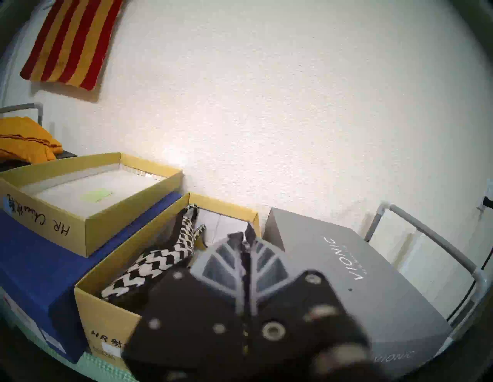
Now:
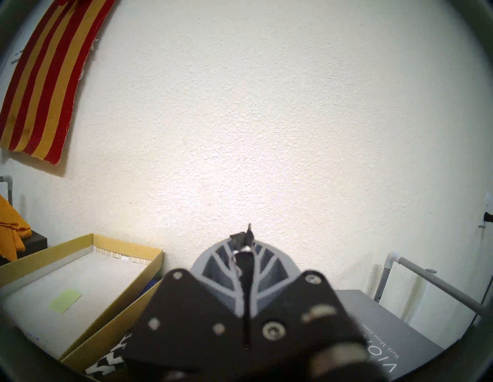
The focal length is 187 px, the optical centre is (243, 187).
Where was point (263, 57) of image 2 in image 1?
[289, 6]
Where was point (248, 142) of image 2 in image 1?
[266, 80]
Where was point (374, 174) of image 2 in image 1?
[379, 127]
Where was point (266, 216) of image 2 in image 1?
[275, 151]
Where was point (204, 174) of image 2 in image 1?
[224, 107]
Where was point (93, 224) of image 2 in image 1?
[121, 146]
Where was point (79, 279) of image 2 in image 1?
[109, 183]
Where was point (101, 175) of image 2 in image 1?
[132, 101]
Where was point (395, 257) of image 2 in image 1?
[387, 204]
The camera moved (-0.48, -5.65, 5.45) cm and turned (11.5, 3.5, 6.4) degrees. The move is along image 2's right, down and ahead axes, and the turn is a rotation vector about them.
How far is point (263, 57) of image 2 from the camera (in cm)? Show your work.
Match in image 1: (289, 6)
Lens distortion: too large to triangulate
Estimated depth ~ 33.1 cm
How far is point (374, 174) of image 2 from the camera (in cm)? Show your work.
Match in image 1: (379, 127)
Lens distortion: too large to triangulate
Estimated depth ~ 35.0 cm
